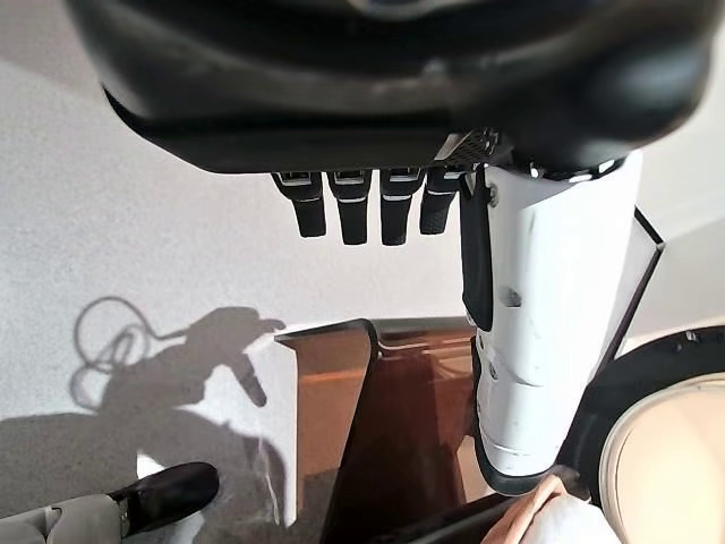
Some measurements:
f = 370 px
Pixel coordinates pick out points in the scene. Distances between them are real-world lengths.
Q: Let me check the distance from point (230,263) to point (658,307). Roughly is fine. Reply in plain English.
A: It's about 131 cm.
Q: Report the point-to-point distance between point (708,152) and point (16,376). Roughly is fine. Reply in plain English.
A: I'd say 192 cm.
Q: What's the camera depth reading for point (341,353)? Roughly is fine. Reply in plain English.
A: That's 66 cm.
